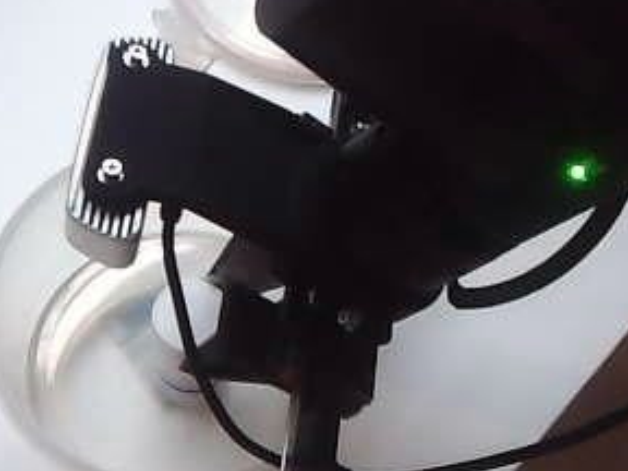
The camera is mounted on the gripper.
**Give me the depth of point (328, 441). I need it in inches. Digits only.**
12.0

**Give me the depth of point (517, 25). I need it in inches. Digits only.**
8.7

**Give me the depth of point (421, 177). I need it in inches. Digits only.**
10.9

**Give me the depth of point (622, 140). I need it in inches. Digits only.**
9.3

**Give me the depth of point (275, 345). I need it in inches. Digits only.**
12.5

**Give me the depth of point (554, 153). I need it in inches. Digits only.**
9.7

